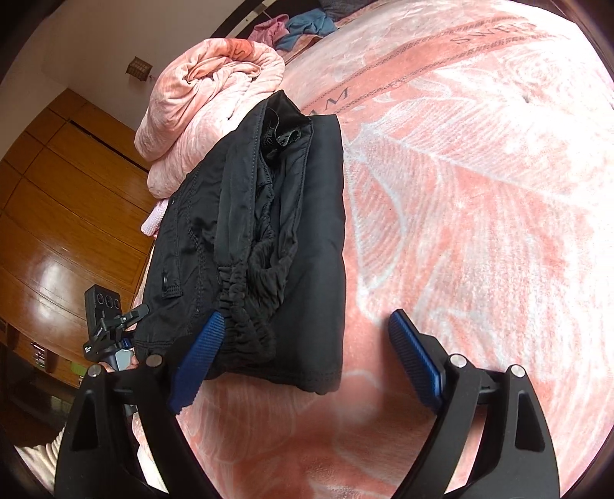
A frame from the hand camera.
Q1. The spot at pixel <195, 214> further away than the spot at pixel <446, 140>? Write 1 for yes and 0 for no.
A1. 1

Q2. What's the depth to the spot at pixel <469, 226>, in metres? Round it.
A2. From the viewpoint of this photo, the spot at pixel <469, 226> is 0.10 m away.

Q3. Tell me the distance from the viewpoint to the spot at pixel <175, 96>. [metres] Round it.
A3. Looking through the camera, the spot at pixel <175, 96> is about 0.48 m away.

